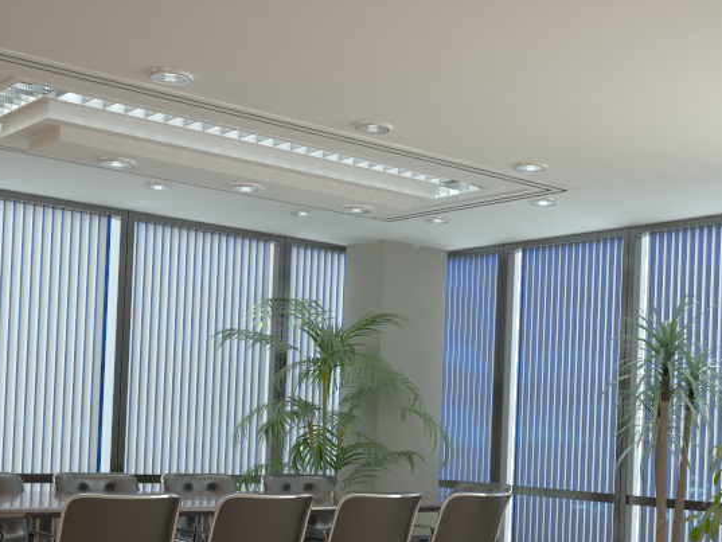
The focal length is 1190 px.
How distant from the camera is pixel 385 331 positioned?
1119cm

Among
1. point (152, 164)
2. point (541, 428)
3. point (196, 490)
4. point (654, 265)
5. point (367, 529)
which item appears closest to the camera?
point (367, 529)

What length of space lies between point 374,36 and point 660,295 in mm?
5053

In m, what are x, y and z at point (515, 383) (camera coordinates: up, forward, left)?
(-1.06, 11.07, -1.46)

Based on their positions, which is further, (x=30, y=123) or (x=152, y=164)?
(x=152, y=164)

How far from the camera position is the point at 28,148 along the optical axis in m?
7.52

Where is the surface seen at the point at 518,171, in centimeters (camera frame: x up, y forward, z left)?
(67, 818, -108)

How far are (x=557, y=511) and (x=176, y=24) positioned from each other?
6331 mm

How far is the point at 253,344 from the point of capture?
10391mm

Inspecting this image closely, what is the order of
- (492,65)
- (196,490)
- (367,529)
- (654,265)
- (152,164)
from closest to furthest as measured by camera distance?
1. (492,65)
2. (367,529)
3. (152,164)
4. (196,490)
5. (654,265)

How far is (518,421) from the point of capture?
10984 mm

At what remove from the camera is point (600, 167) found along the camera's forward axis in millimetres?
7930

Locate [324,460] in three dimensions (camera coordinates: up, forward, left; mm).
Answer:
(-1672, 10392, 323)

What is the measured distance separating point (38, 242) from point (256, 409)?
2523 mm

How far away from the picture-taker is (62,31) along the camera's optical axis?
5.80 metres

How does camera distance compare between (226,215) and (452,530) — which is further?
(226,215)

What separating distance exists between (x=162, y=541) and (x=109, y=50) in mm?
2565

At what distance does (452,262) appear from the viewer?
39.4ft

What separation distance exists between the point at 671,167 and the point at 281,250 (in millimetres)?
4524

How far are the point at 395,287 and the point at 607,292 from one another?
2.09 metres

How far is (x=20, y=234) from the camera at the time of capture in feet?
32.6

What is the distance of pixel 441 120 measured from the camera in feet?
22.9
